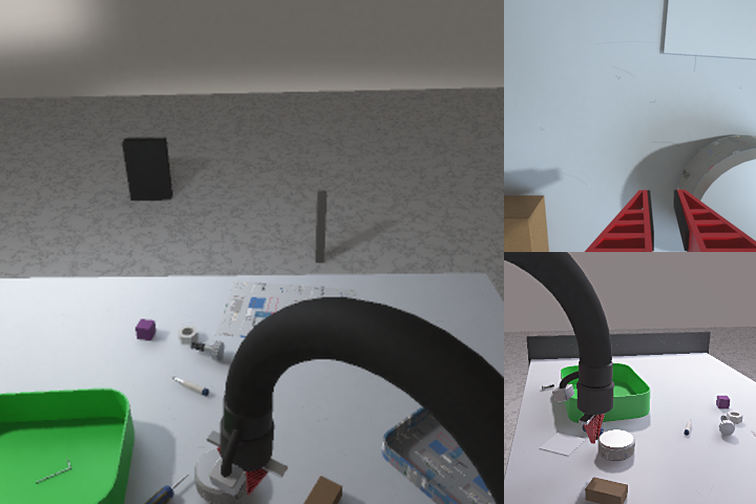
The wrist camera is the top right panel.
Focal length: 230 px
Q: Are my finger tips less than 20 centimetres off from the box seen at (510, 224)?
A: Yes
Q: How far away is the can seen at (750, 188) from the hand's fingertips? I need it in cm.
A: Close to 5.7 centimetres.
